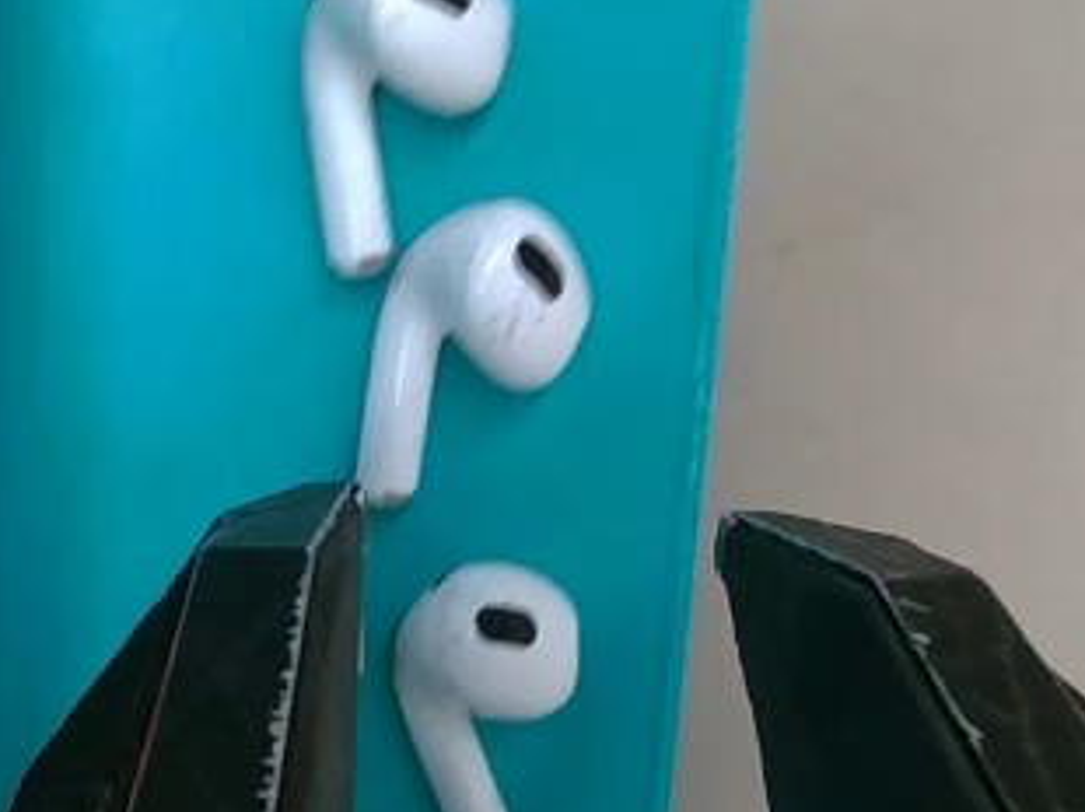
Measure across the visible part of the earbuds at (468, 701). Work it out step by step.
True span ≈ 2.2 cm
Edge pixels: (432, 785), (524, 573)
Span in pixels = √((524 - 432)² + (785 - 573)²) = 231 px
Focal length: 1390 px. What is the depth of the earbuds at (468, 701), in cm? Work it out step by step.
Depth = focal length × true span / span in pixels = 1390 × 2.2 / 231 = 13.2 cm
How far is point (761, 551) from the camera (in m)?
0.098
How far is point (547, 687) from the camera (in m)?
0.131
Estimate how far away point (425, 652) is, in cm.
13.2
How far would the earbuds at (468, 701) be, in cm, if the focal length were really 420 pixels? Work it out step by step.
Depth = focal length × true span / span in pixels = 420 × 2.2 / 231 = 4.0 cm
